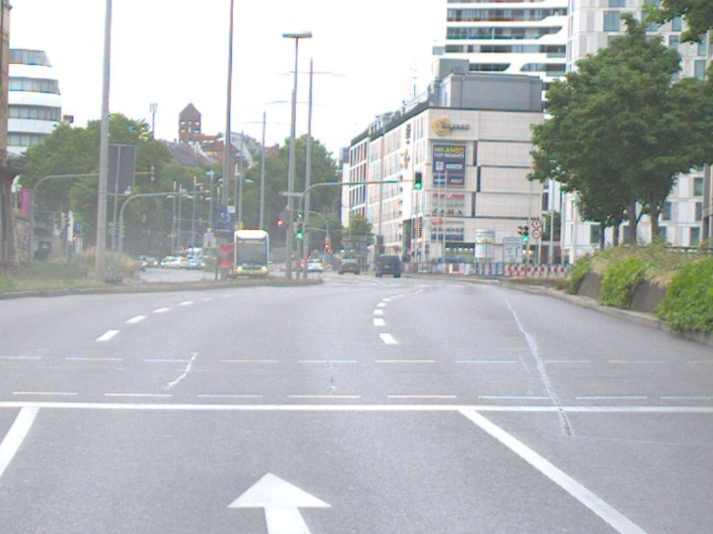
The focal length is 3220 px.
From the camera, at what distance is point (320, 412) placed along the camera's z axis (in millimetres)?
21953

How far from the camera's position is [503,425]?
20468 millimetres

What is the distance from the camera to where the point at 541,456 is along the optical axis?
18247 mm

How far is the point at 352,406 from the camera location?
22.3m

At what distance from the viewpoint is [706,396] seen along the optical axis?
2384cm
